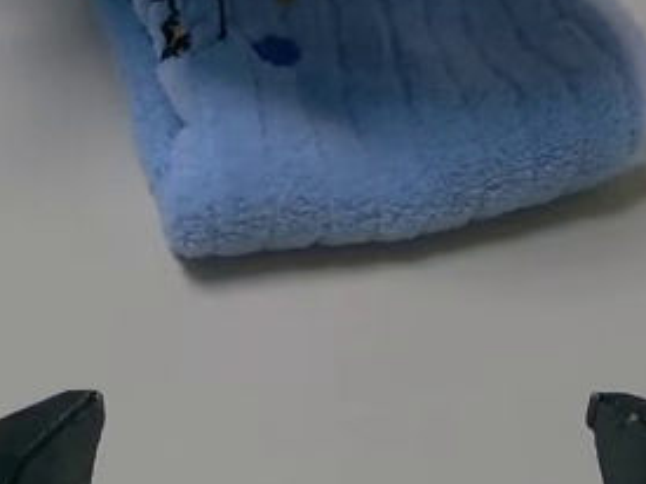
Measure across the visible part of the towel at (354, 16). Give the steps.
Real size ≈ 13.3 cm
Edges: (107, 21), (624, 12)
Size in pixels = √((624 - 107)² + (21 - 12)²) = 517 px
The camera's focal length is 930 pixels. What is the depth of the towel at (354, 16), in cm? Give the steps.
Distance from the camera = focal length · real size / size in pixels = 930 · 13.3 / 517 = 23.9 cm
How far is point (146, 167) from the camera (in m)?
0.222
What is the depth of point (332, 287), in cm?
20.7
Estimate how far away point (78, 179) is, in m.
0.225
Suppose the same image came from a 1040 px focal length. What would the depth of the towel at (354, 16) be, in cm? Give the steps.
Distance from the camera = focal length · real size / size in pixels = 1040 · 13.3 / 517 = 26.8 cm
